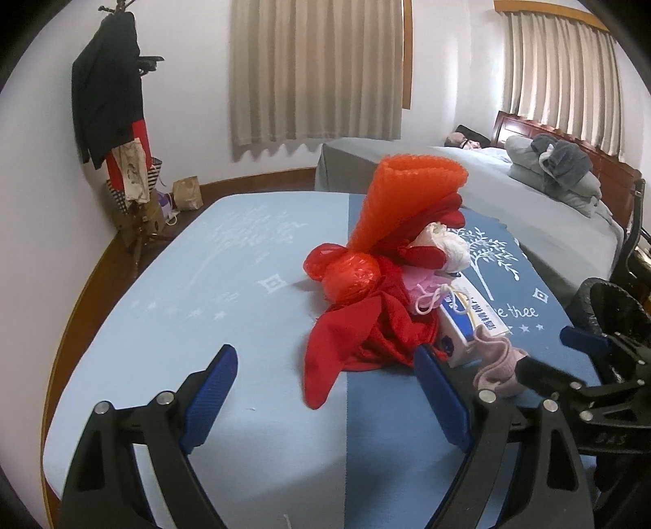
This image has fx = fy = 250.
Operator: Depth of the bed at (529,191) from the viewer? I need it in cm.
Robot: 95.7 cm
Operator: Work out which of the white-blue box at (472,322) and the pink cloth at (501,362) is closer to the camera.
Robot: The pink cloth
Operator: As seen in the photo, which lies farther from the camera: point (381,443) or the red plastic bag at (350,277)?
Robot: The red plastic bag at (350,277)
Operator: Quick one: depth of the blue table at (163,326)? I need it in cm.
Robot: 20.4 cm
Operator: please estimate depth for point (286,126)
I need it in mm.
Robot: 1730 mm
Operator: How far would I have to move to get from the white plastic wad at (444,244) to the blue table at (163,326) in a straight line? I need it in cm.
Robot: 27.1 cm
